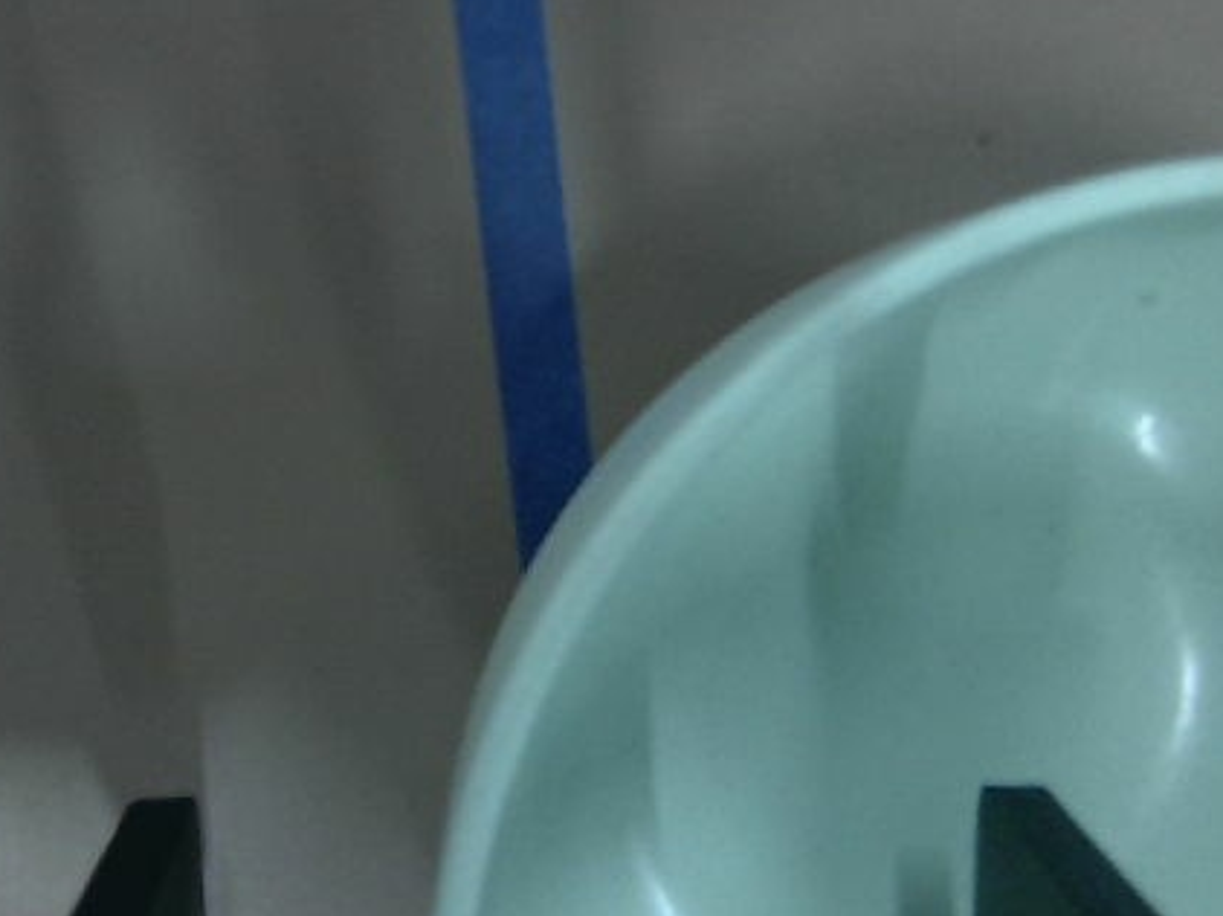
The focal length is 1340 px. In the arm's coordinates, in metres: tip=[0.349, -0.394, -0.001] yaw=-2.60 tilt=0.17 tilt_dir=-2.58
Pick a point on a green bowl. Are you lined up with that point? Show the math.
Green bowl: at (1027, 502)
Spot straight below the gripper: (581, 829)
Error right in the picture ≈ 0.053 m
Error up in the picture ≈ 0.038 m
Picture right, in the arm's axes = (cos(yaw), sin(yaw)) = (cos(-2.60), sin(-2.60)) = (-0.857, -0.516)
Picture up, in the arm's axes = (-sin(yaw), cos(yaw)) = (0.516, -0.857)
Move = error right · picture right + error up · picture up = 0.053 · (-0.857, -0.516) + 0.038 · (0.516, -0.857) = (-0.026, -0.060) m
New position = tip + move = (0.349, -0.394) + (-0.026, -0.060) = (0.323, -0.454) m
Distance to move = √((-0.026)² + (-0.060)²) = 0.065 m
Lined up (within 0.02 m)? 0.065 ≥ 0.02, so no
